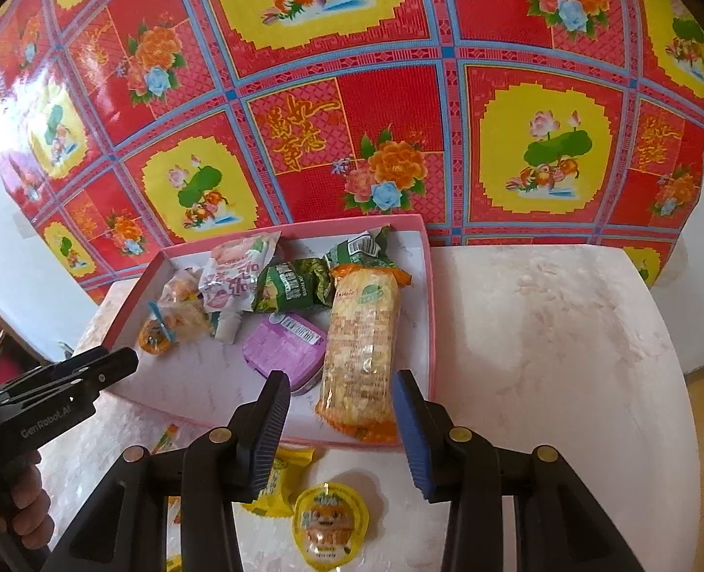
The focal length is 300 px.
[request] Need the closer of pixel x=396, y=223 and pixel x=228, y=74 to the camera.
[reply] Pixel x=228, y=74
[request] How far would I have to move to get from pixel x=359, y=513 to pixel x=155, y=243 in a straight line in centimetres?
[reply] 32.3 cm
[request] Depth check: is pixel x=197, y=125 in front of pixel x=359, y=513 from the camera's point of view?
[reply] No
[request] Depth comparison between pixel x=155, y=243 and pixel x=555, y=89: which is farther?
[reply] Pixel x=155, y=243
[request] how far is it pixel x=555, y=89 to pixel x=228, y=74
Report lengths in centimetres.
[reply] 22.2 cm
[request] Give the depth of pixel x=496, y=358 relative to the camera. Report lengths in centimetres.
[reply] 16.6 cm
